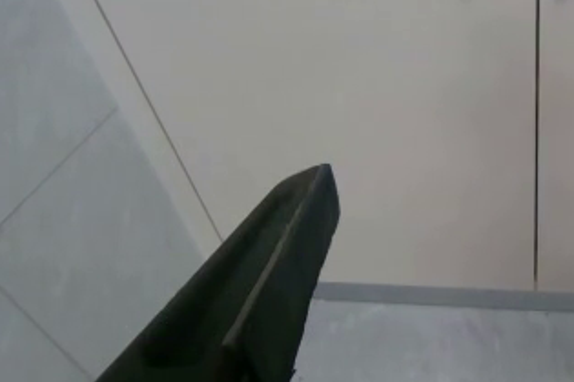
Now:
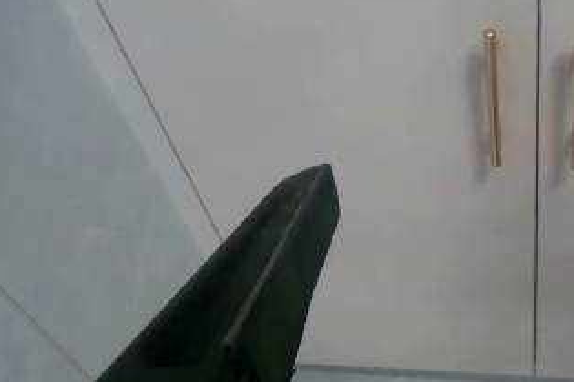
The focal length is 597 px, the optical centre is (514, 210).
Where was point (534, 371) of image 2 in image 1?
[536, 288]
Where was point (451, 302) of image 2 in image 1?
[433, 184]
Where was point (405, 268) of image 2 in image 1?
[376, 132]
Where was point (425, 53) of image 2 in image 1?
out of view
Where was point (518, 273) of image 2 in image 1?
[515, 137]
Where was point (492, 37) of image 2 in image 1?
out of view
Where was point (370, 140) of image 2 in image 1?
out of view
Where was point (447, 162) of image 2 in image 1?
out of view
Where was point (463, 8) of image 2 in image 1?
out of view
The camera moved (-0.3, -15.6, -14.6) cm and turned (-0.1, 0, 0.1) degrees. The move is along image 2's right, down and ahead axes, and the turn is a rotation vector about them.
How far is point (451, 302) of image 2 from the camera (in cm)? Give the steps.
Match in image 1: (433, 184)
Lens distortion: small
With the camera's turn undone = (433, 184) rotated by (0.1, 0, -0.1) degrees = (433, 183)
Parallax in y = 183 − 302 = -119 px
Pixels from centre = 183 − 210 = -27 px
Depth = (focal length × move down − pixels from centre × move ahead) ÷ parallax = (597 × (-15.6) − (-27) × (-14.6)) ÷ (-119) = (-9313.2 − 394.2) ÷ (-119) = -9707.4 ÷ (-119) = 81.6 cm
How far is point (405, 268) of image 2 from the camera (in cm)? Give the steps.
Match in image 1: (376, 132)
Lens distortion: small
With the camera's turn undone = (376, 132) rotated by (0.1, 0, -0.1) degrees = (376, 131)
Parallax in y = 131 − 268 = -137 px
Pixels from centre = 131 − 210 = -79 px
Depth = (focal length × move down − pixels from centre × move ahead) ÷ parallax = (597 × (-15.6) − (-79) × (-14.6)) ÷ (-137) = (-9313.2 − 1153.4) ÷ (-137) = -10466.6 ÷ (-137) = 76.4 cm
